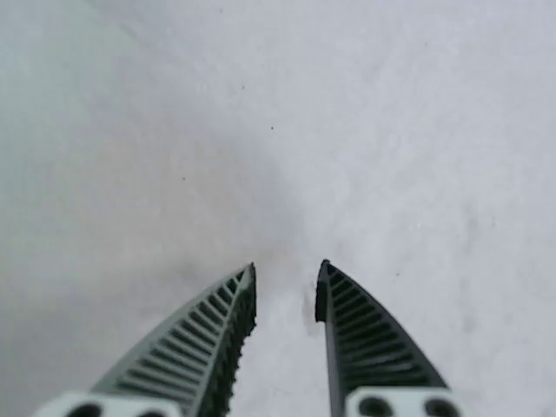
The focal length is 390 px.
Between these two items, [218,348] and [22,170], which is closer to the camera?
[218,348]

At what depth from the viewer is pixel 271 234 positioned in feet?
0.478

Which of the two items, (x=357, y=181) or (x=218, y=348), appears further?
(x=357, y=181)

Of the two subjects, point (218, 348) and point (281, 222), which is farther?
point (281, 222)

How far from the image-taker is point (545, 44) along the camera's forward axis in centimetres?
15.2

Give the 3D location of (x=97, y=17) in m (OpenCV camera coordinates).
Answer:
(-0.068, -0.073, 0.149)

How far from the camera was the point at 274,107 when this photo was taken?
14.8 cm

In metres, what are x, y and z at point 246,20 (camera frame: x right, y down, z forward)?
(-0.012, -0.072, 0.150)

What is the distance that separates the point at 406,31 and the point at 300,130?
5.6cm

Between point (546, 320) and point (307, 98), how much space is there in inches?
4.80

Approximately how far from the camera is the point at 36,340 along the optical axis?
14.2cm

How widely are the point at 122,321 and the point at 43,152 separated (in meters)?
0.069

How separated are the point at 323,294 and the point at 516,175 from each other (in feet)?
0.308

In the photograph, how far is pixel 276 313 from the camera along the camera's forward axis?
14.4 cm

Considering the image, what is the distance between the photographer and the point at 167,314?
0.471 feet

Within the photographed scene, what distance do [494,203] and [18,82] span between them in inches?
7.26

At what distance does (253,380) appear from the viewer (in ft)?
0.468

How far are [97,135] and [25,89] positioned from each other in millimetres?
33

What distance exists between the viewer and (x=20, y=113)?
14.7 centimetres

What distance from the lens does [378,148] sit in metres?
0.148

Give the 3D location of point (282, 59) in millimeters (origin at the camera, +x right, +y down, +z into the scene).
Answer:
(2, -57, 149)
